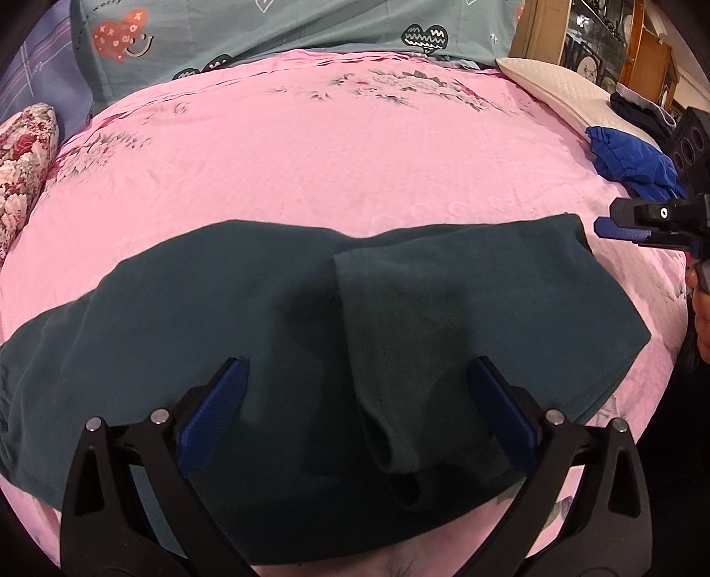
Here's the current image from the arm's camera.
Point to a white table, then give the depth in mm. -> not in the image
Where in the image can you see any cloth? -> (350, 333)
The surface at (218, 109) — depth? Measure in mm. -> 303
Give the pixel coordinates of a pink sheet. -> (355, 155)
